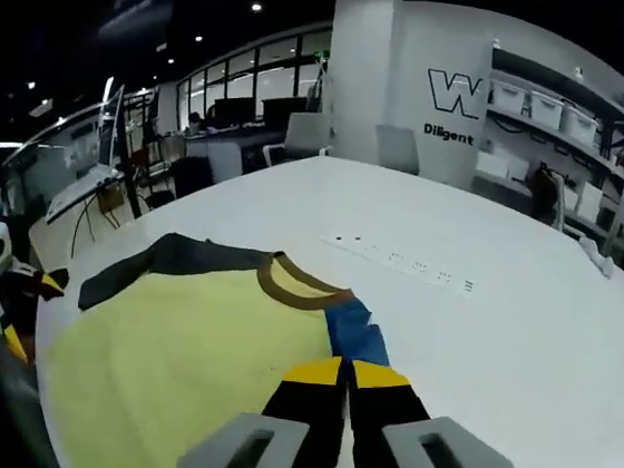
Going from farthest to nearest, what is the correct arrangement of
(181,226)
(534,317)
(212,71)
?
(212,71) → (181,226) → (534,317)

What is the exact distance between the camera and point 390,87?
1943 millimetres

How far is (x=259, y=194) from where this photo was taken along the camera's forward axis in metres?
0.594

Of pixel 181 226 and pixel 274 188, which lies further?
pixel 274 188

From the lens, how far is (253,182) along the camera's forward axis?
2.276ft

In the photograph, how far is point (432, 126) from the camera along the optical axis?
6.550 ft

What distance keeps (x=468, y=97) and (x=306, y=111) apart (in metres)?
1.697

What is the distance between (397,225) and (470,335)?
279 millimetres

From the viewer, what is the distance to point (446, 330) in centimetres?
22.6

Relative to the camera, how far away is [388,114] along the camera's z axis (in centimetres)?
208.5

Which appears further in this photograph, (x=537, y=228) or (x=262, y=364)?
(x=537, y=228)

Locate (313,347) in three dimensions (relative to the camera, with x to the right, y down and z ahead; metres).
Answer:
(0.000, 0.112, 0.215)

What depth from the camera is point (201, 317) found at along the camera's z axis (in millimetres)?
244

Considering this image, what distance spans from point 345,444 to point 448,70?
2.709 meters

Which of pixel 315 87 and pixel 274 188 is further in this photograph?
pixel 315 87

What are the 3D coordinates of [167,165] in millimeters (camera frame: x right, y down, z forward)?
(-2593, -1248, 3491)

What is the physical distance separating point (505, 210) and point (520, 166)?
1470 mm

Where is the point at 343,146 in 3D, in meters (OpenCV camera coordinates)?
(0.315, -0.929, 2.348)

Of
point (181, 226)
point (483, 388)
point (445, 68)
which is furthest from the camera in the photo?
point (445, 68)

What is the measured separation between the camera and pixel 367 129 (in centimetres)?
215.1

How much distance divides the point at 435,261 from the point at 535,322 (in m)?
0.203

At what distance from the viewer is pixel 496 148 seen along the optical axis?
4.663 ft

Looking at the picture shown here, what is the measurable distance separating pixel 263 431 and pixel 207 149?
8.408 ft
